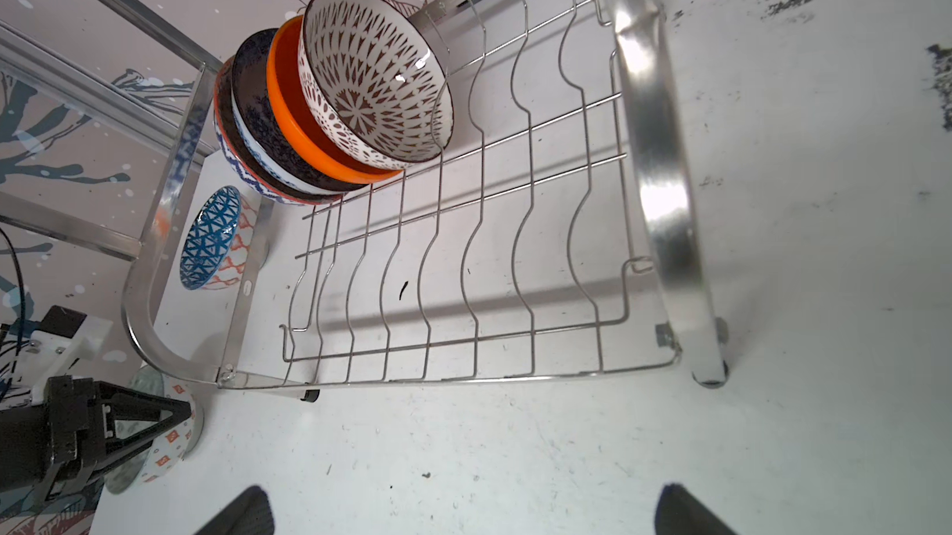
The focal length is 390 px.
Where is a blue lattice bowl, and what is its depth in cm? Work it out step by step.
Location: (224, 266)
Edge pixels: (206, 288), (231, 185)
Apparent size = √((231 - 206)² + (288 - 185)²) = 106 px
Real size ≈ 12.0 cm
Distance = focal length · real size / apparent size = 390 · 12.0 / 106 = 44.2 cm
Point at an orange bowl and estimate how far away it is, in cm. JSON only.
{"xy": [310, 140], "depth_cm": 24.4}
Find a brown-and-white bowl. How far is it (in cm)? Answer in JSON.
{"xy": [371, 73], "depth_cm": 29.7}
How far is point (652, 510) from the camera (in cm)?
19.6
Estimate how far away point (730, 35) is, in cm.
24.5
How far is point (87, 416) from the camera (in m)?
0.310
